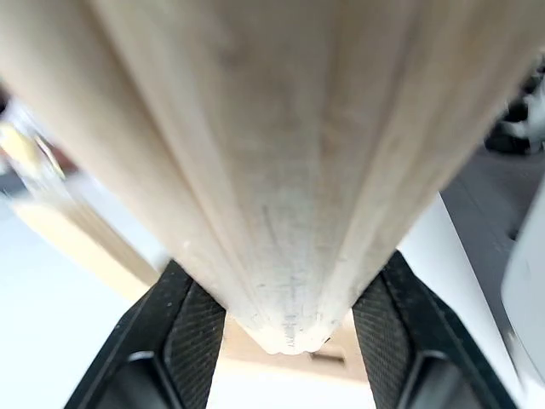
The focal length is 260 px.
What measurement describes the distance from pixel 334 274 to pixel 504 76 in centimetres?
4.6

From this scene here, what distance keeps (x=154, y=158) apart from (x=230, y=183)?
1.2 cm

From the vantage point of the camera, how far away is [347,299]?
2.88 inches

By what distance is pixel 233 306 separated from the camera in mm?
74

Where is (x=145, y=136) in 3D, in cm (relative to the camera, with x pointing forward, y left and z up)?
(3.7, 1.9, 1.2)

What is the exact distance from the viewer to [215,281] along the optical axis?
64 millimetres

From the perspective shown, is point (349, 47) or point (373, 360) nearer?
point (349, 47)

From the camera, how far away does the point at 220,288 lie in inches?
2.60

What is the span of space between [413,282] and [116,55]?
70mm

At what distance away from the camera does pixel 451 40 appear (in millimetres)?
30

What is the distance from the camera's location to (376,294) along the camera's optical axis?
0.065 metres

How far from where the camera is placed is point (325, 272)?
60 mm

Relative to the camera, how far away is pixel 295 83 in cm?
3.2

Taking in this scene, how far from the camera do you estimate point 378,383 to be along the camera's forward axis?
6.7 centimetres

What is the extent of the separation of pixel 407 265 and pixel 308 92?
0.053 meters

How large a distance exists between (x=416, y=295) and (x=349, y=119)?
0.046m

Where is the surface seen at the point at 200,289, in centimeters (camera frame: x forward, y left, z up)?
(6.5, 2.0, -1.7)

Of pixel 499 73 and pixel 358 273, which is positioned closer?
pixel 499 73

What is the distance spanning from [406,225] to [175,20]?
52 mm

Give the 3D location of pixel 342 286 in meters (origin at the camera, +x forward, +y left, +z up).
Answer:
(0.067, -0.016, -0.017)

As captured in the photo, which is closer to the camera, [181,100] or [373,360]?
[181,100]
